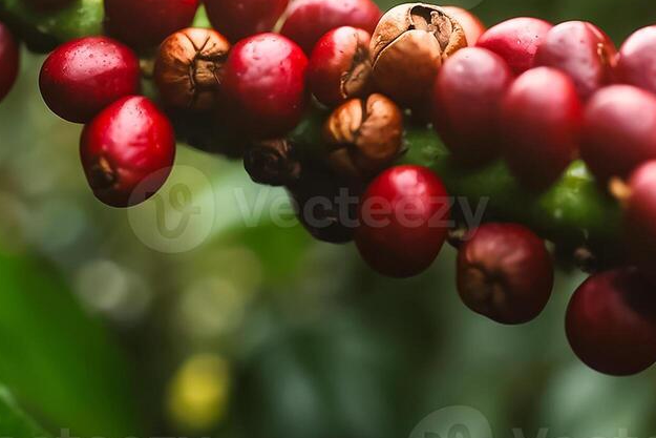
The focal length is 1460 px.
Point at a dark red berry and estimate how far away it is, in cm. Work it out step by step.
Position in the image: (540, 126)
Edges: (534, 190), (547, 66)
Apparent size = sqrt((547 - 534)^2 + (190 - 66)^2) = 125 px
Physical size ≈ 1.4 cm
Depth = focal length * physical size / apparent size = 1460 * 1.4 / 125 = 16.4 cm
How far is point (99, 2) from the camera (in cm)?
20.0
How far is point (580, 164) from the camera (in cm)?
17.4
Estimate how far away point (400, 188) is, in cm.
17.4
